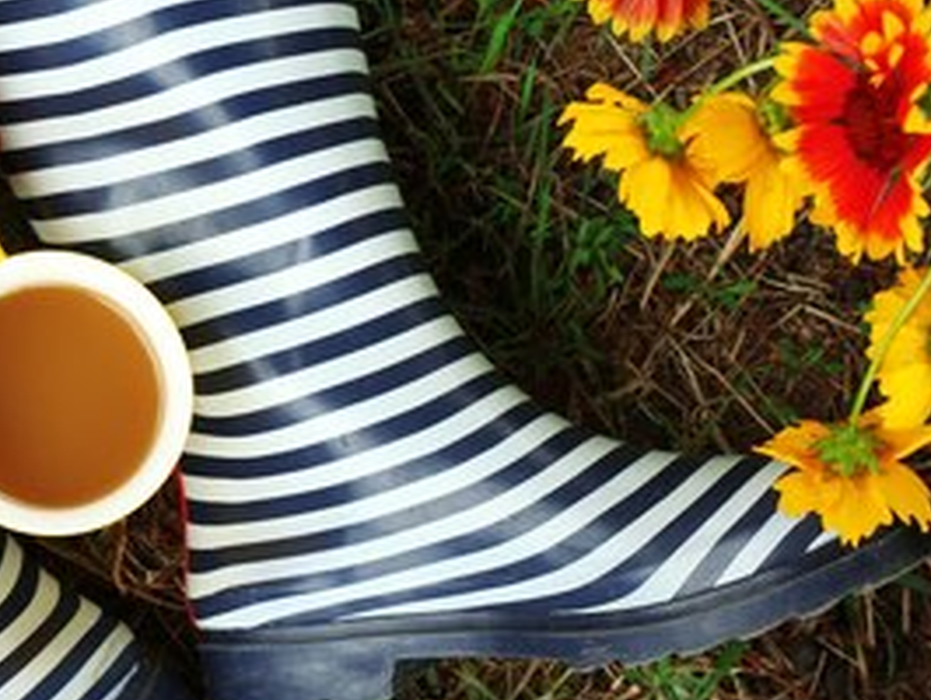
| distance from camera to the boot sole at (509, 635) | 109.4 cm |
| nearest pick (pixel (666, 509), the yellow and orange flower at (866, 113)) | The yellow and orange flower at (866, 113) |
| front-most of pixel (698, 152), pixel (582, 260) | Pixel (698, 152) |
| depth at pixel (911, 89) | 84.9 cm |
